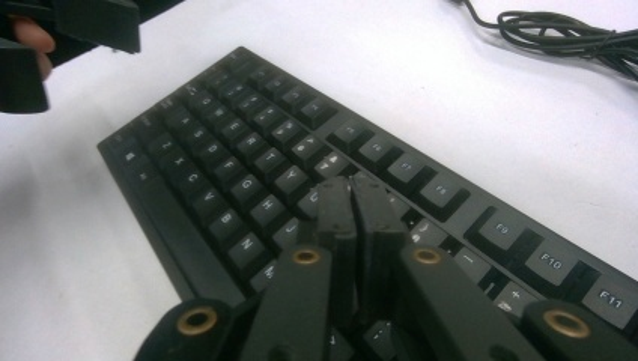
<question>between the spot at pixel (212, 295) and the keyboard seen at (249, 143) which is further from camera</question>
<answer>The keyboard seen at (249, 143) is further away.</answer>
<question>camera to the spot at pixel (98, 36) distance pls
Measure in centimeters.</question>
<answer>That's 15.8cm.</answer>
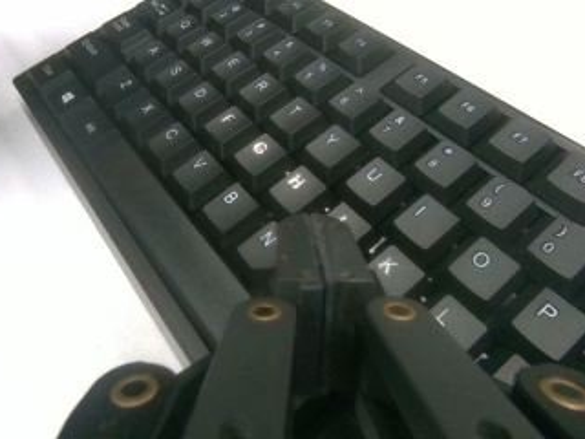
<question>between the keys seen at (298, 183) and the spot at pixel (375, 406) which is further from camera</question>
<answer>The keys seen at (298, 183) is further away.</answer>
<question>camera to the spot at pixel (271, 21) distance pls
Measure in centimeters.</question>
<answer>That's 16.7cm.</answer>
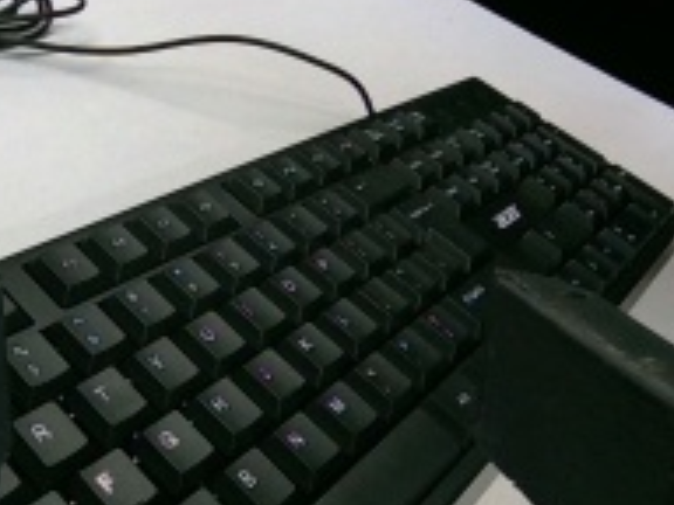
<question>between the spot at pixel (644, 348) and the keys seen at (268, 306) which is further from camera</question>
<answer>The keys seen at (268, 306) is further away.</answer>
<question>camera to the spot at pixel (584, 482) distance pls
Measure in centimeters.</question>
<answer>That's 8.8cm.</answer>
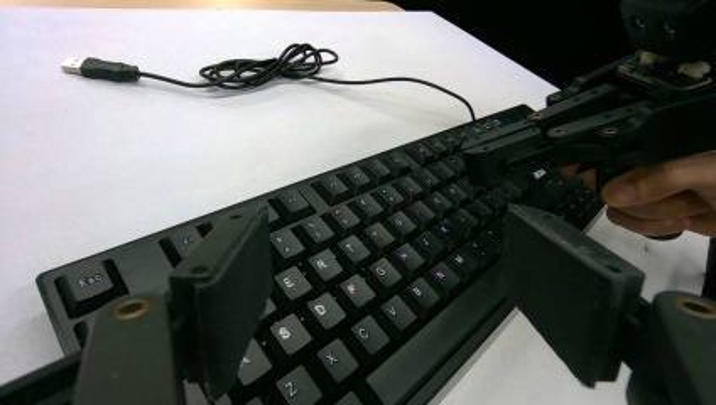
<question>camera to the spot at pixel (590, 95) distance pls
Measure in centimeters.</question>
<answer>That's 19.5cm.</answer>
